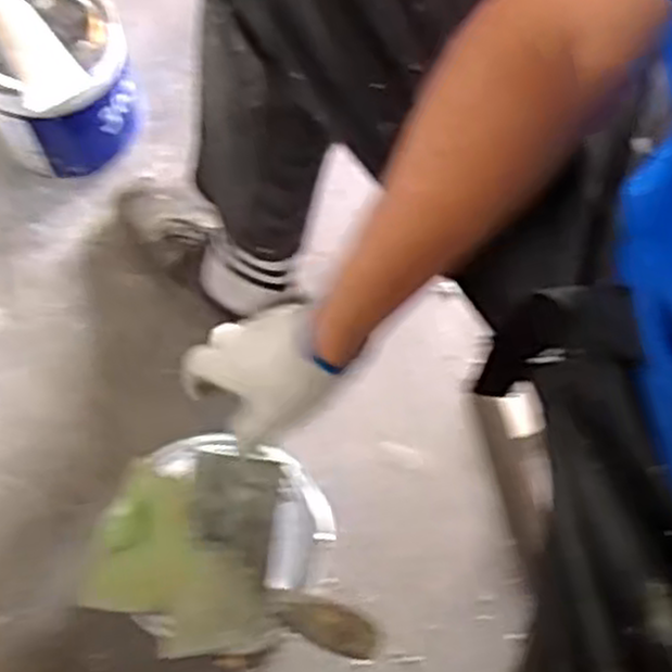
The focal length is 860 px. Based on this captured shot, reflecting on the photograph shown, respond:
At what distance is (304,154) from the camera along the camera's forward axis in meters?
0.628

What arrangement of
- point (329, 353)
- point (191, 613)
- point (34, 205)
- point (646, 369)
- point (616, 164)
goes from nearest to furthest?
point (646, 369)
point (616, 164)
point (329, 353)
point (191, 613)
point (34, 205)

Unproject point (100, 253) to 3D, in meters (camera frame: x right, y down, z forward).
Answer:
(-0.241, -0.085, 0.880)

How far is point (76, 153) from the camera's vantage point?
88.5 cm

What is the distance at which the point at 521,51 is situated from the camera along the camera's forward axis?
1.290 feet

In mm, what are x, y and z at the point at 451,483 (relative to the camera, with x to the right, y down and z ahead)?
(107, 136, 815)

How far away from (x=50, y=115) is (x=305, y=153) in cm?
31.9

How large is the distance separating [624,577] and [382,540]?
404mm

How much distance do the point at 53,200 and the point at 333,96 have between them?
490 millimetres

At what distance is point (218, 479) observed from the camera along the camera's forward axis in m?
0.628

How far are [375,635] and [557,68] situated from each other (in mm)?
405

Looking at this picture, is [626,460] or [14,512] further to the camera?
[14,512]

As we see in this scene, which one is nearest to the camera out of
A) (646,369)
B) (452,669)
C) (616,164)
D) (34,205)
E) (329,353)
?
(646,369)

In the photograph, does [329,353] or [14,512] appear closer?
[329,353]

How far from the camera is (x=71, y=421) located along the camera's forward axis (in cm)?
82.4

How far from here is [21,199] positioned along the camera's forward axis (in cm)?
90.6

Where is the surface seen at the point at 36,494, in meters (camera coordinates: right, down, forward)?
(-0.274, 0.144, 0.802)

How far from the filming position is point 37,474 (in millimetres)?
809

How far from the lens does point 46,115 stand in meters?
0.802

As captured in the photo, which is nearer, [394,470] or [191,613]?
[191,613]

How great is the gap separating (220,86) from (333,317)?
20.9 cm

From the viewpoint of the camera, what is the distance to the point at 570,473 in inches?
18.04

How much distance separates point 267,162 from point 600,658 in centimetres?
39.8
